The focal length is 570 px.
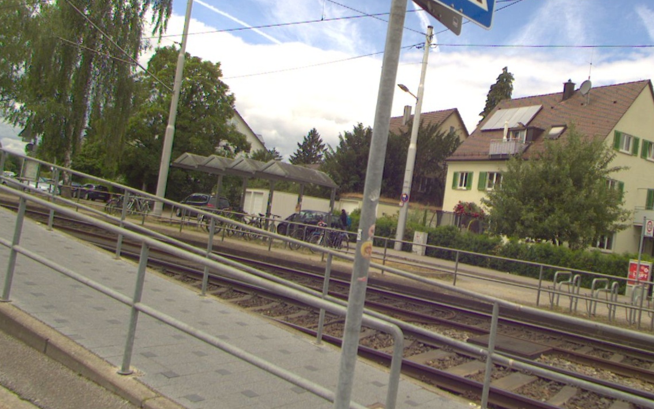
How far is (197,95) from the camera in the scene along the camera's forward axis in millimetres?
47926

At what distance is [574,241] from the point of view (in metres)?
25.2

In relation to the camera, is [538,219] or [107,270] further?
[538,219]

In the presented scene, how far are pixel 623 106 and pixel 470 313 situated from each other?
27.3 meters

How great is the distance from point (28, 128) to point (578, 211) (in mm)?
25972

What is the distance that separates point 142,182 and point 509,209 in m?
34.7

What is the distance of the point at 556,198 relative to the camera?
86.7 ft

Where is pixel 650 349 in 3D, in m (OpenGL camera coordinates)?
(5.51, -2.39, -9.18)

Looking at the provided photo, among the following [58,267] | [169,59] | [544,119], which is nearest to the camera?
[58,267]

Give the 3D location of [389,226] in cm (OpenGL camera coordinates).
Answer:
(339, -114, -3024)

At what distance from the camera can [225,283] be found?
10.6 meters

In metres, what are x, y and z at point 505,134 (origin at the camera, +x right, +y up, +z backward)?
(11.82, 4.47, -36.61)

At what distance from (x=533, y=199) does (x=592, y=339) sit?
18.6m

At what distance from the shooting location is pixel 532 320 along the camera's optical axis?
10630 millimetres

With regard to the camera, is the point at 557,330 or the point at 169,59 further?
the point at 169,59

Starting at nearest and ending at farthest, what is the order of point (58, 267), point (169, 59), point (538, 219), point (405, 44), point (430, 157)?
1. point (405, 44)
2. point (58, 267)
3. point (538, 219)
4. point (430, 157)
5. point (169, 59)

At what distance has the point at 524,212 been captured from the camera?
2543 cm

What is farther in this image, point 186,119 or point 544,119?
point 186,119

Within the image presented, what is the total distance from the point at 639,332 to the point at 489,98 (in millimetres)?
50369

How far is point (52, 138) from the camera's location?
91.7ft

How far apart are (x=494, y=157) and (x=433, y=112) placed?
1725 centimetres

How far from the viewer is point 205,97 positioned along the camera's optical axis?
52.0 meters

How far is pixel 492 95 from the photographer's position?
5729 centimetres
